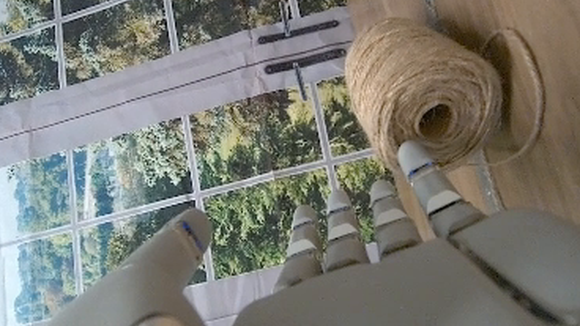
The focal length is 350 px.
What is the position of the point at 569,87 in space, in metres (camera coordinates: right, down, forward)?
(0.114, -0.028, 0.149)

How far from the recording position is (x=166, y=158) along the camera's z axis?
532mm

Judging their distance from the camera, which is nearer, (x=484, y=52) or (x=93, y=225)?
(x=484, y=52)

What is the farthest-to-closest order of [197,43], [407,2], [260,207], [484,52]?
[197,43], [260,207], [407,2], [484,52]

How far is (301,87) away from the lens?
1.752 feet

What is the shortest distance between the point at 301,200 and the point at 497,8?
35.3 cm

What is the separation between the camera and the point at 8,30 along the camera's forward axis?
0.612 metres

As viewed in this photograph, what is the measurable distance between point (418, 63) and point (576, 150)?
7.5 cm

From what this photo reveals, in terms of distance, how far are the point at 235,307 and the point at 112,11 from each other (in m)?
0.491

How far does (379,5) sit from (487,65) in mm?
232

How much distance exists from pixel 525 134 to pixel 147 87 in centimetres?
52.0

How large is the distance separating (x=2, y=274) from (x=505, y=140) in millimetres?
667

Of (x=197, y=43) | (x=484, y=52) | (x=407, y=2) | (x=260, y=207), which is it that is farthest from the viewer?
(x=197, y=43)

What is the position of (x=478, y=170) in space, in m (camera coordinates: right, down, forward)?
(0.128, 0.005, 0.244)

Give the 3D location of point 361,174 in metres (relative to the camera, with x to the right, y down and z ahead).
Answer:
(0.102, 0.015, 0.506)

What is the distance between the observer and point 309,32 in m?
0.551

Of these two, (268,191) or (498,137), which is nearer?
(498,137)

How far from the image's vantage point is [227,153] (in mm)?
524

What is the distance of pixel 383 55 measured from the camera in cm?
20.0

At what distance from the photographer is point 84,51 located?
586mm

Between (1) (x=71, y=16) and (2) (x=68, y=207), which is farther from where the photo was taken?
(1) (x=71, y=16)

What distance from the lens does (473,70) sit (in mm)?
180

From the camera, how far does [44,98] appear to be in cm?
57.5
